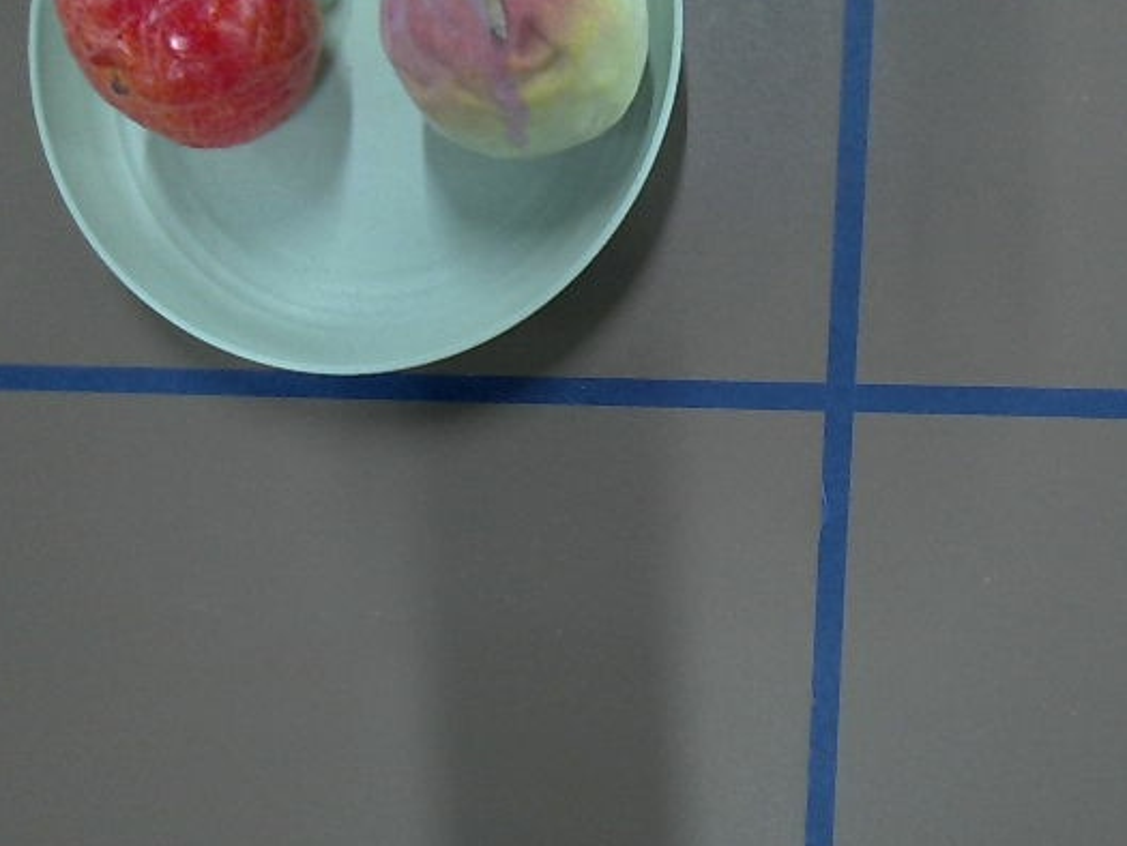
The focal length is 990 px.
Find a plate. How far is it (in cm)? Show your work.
Location: (346, 243)
Edges: (54, 174), (647, 174)
Span in pixels = 647 - 54 = 593 px
Real span ≈ 21.0 cm
Distance = focal length * real span / span in pixels = 990 * 21.0 / 593 = 35.1 cm
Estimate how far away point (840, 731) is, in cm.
35.9
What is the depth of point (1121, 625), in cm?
34.8
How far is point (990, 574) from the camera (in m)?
0.351
